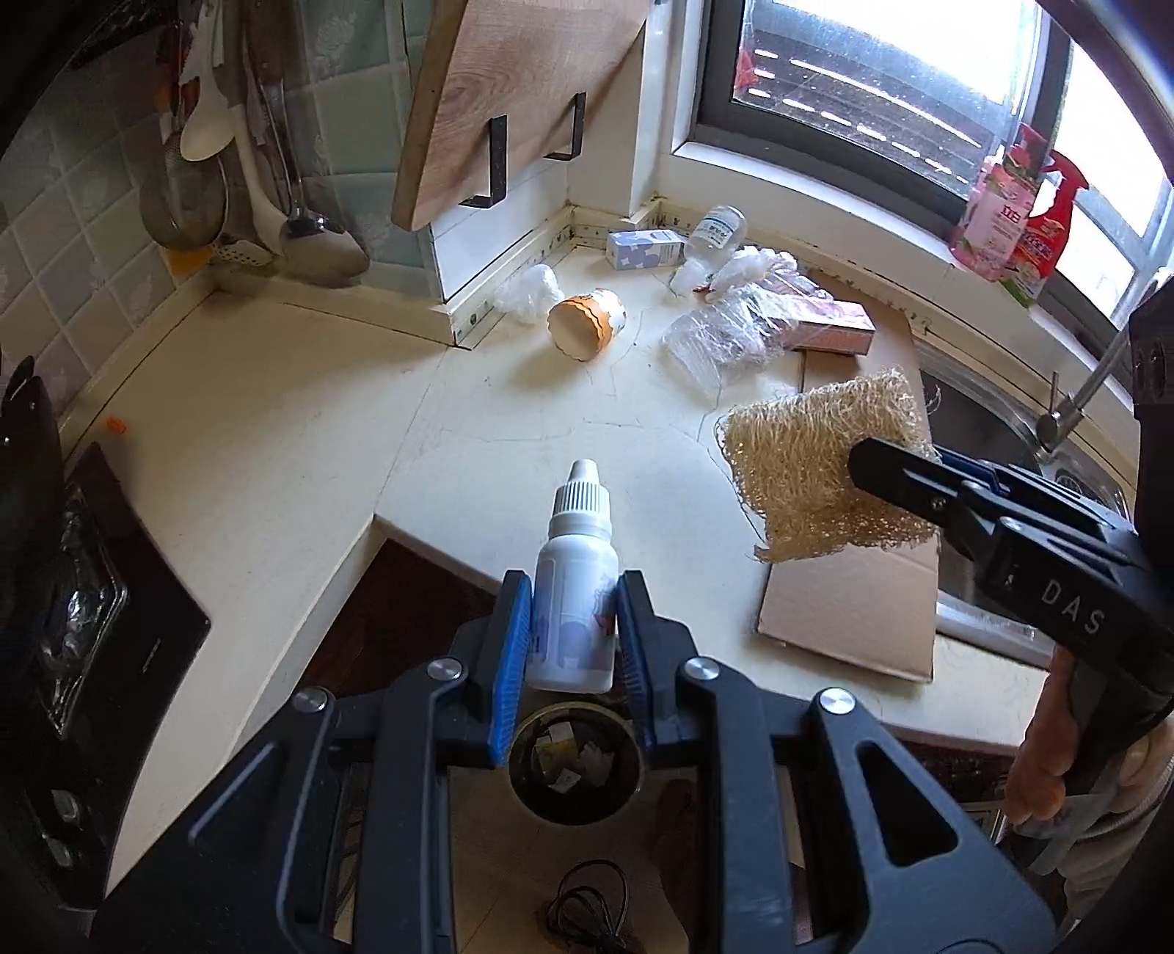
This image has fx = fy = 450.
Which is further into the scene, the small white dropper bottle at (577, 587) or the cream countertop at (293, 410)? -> The cream countertop
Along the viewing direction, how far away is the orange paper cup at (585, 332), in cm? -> 39.0 centimeters
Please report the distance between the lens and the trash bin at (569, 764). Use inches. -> 31.8 inches
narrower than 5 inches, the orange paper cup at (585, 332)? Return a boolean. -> True
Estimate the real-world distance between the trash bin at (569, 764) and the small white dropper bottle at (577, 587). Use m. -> 0.917 meters
